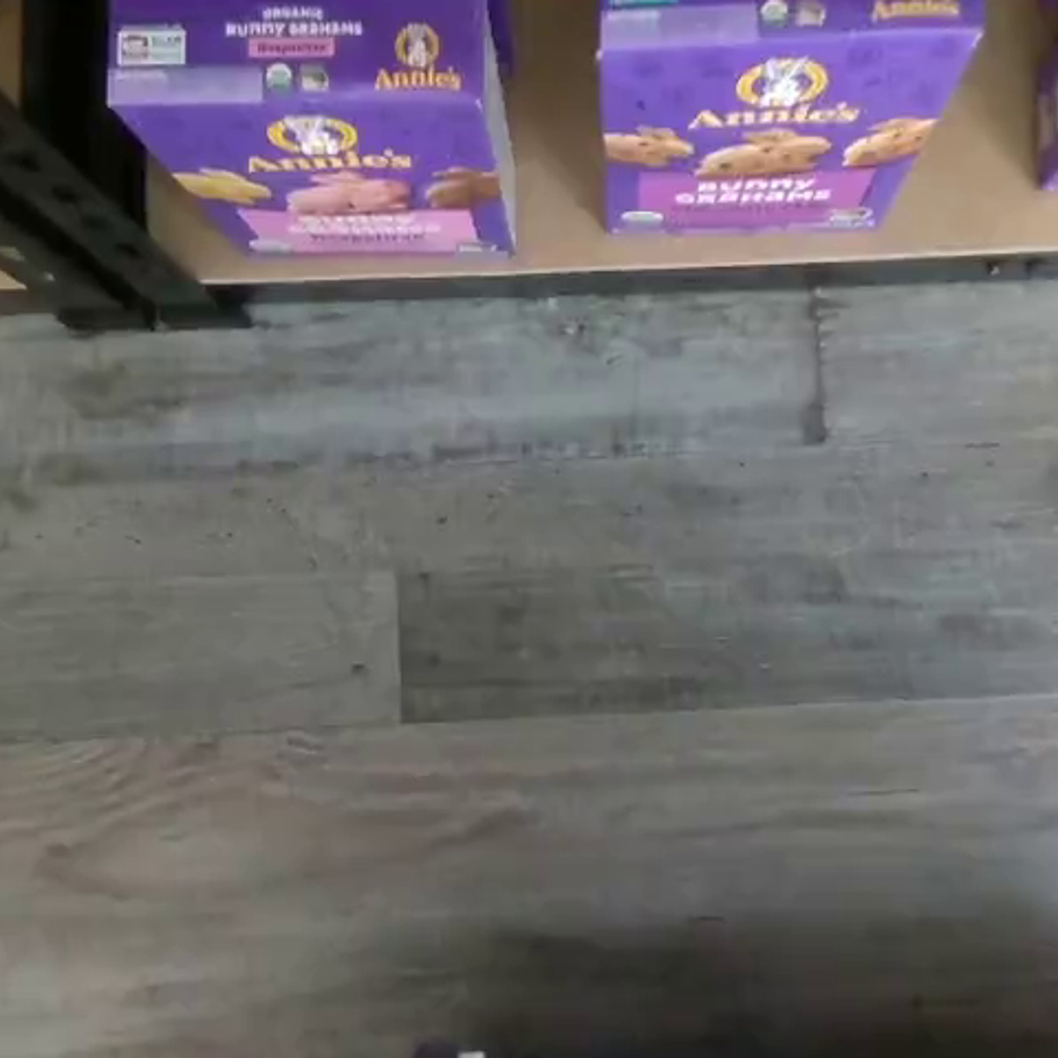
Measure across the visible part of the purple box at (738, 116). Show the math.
Real size ≈ 13.7 cm
Edge pixels: (602, 116), (940, 116)
Size in pixels = 940 − 602 = 338 px
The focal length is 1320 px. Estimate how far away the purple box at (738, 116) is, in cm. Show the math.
Distance from the camera = focal length × real size ÷ size in pixels = 1320 × 13.7 ÷ 338 = 53.5 cm
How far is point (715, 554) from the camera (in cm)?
73.0
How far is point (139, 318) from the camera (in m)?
0.738
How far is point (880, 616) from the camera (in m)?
0.722
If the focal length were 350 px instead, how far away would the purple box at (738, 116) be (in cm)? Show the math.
Distance from the camera = focal length × real size ÷ size in pixels = 350 × 13.7 ÷ 338 = 14.2 cm
